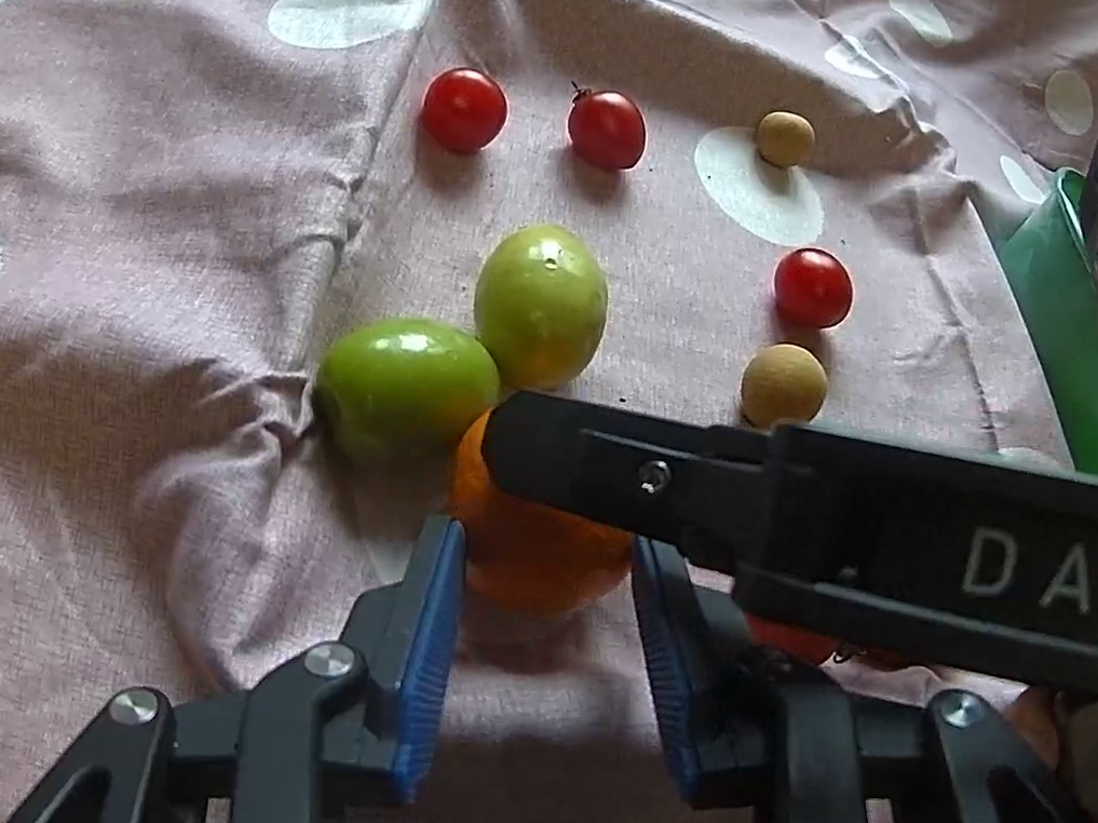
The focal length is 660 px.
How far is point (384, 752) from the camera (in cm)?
6.6
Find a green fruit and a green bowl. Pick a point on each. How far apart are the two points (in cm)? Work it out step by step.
Green fruit: at (540, 305), depth: about 15.5 cm
Green bowl: at (1043, 260), depth: about 23.9 cm
Difference across the image: about 22.7 cm
Depth difference = 23.9 - 15.5 = 8.4 cm
Total distance = sqrt(difference across the image^2 + depth difference^2) = sqrt(22.7^2 + 8.4^2) = 24.2 cm
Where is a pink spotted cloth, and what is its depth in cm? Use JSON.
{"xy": [29, 256], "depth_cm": 13.6}
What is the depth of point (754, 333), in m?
0.221
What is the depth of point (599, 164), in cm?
23.2
